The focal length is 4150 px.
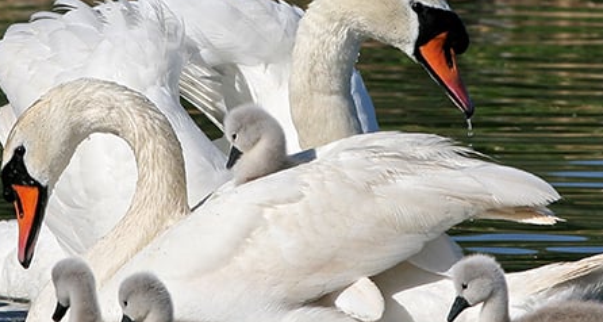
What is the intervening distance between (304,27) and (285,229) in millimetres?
4005

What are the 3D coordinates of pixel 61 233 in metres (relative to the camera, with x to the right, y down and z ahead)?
(-1.06, 0.32, 18.32)

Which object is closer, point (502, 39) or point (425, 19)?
point (425, 19)

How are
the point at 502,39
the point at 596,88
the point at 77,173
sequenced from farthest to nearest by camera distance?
the point at 502,39
the point at 596,88
the point at 77,173

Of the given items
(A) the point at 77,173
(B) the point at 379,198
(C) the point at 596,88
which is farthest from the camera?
(C) the point at 596,88

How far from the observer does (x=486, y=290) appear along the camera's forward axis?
14.2 m

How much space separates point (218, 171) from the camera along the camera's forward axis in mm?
17592

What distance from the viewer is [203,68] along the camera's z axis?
19717 millimetres

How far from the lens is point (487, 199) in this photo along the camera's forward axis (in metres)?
14.5

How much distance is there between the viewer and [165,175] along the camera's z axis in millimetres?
15887

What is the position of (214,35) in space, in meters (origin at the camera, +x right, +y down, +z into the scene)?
(-0.41, -0.58, 19.31)

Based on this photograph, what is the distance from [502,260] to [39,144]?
3.01 m

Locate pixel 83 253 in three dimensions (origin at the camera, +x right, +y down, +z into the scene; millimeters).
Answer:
(-881, 373, 16744)

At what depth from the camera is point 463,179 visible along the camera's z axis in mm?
14676

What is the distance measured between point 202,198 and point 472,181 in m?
2.85

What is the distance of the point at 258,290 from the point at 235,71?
520 cm

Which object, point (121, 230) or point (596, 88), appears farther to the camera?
point (596, 88)

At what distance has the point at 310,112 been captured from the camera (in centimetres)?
1831

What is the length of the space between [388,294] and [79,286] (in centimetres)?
115

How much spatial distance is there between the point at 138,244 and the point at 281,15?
4.25 metres

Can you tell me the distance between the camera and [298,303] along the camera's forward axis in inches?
581

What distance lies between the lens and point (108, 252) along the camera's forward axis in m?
15.9

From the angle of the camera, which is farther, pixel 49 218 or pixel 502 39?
pixel 502 39
